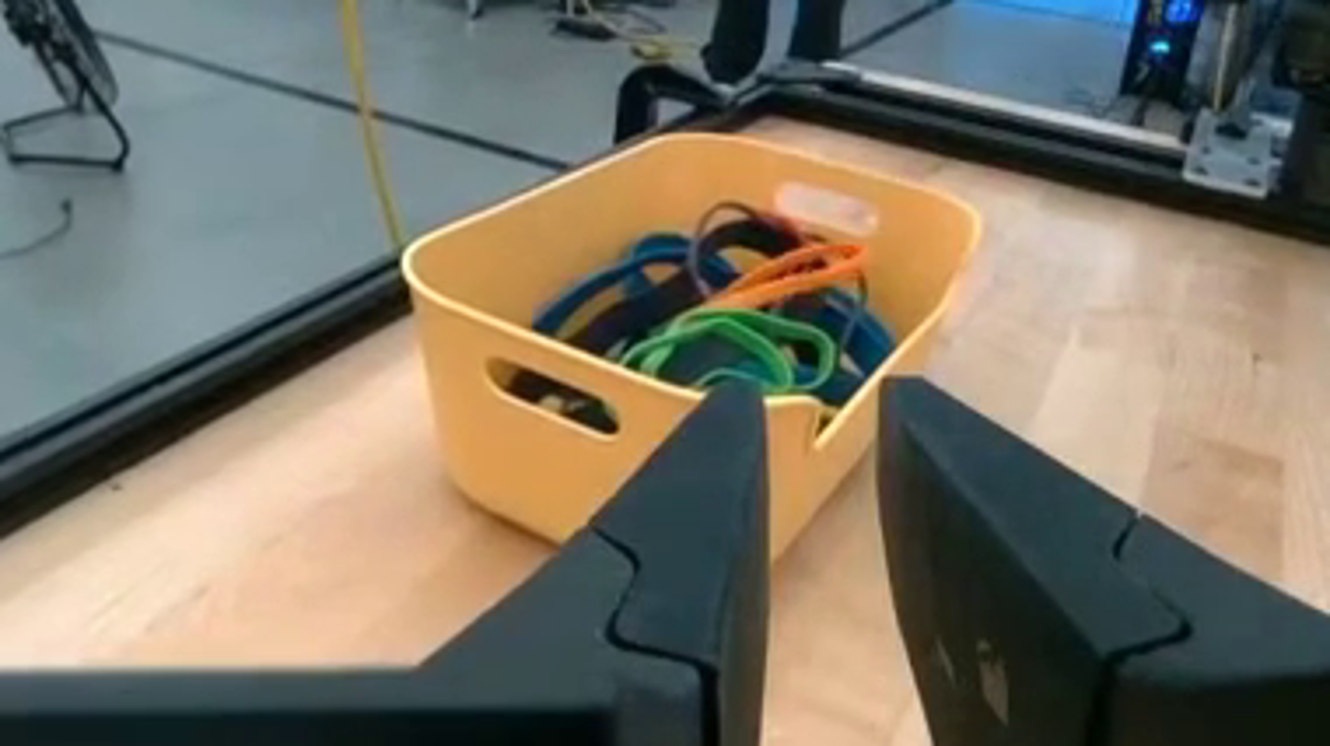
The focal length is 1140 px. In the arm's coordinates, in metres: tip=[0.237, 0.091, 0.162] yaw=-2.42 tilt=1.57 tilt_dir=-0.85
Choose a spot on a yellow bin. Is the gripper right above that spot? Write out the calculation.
Yellow bin: pixel (540, 467)
Where the gripper would land: below the image
Error right in the image: about -0.046 m
Error up in the image: about 0.187 m
Image right, in the arm's axes = (cos(yaw), sin(yaw)) = (cos(-2.42), sin(-2.42)) = (-0.751, -0.661)
Image up, in the arm's axes = (-sin(yaw), cos(yaw)) = (0.661, -0.751)
Move = error right * image right + error up * image up = -0.046 * (-0.751, -0.661) + 0.187 * (0.661, -0.751) = (0.158, -0.110) m
Target = tip + move = (0.237, 0.091) + (0.158, -0.110) = (0.395, -0.019) m
Distance to move = sqrt(0.158^2 + (-0.110)^2) = 0.193 m
Lined up (within 0.02 m)? 0.193 >= 0.02, so no
